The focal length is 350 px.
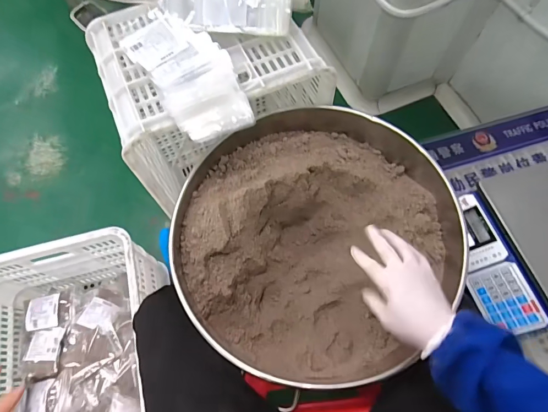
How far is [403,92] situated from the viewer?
1.469 metres

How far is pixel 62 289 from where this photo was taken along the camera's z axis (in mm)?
996

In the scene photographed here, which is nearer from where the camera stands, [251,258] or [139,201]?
[251,258]

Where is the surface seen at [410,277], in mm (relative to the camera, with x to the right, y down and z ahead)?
(183, 96, 470)

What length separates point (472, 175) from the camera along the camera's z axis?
0.883m

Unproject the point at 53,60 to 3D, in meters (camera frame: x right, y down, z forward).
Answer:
(-1.155, -0.758, 1.828)

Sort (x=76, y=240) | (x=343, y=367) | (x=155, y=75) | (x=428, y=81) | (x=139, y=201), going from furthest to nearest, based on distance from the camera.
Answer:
(x=428, y=81) > (x=139, y=201) > (x=76, y=240) > (x=343, y=367) > (x=155, y=75)

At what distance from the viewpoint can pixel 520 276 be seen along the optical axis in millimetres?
673

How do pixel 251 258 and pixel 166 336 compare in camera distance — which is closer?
pixel 166 336

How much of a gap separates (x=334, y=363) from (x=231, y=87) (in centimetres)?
56.2

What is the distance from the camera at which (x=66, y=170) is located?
1.294 meters

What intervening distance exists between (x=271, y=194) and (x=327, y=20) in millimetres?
1153

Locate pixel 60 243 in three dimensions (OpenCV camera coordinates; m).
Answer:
(-0.510, 0.089, 0.836)

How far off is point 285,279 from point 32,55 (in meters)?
1.983

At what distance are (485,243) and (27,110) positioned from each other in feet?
5.122

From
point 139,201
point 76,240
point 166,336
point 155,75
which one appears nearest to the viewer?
point 166,336

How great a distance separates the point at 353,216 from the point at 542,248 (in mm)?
394

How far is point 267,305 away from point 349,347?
0.621 ft

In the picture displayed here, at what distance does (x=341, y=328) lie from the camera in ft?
2.428

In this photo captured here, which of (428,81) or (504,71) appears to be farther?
(428,81)

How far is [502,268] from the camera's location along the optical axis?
0.694 meters

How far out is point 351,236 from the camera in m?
0.728

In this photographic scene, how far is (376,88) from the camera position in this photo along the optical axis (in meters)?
1.313
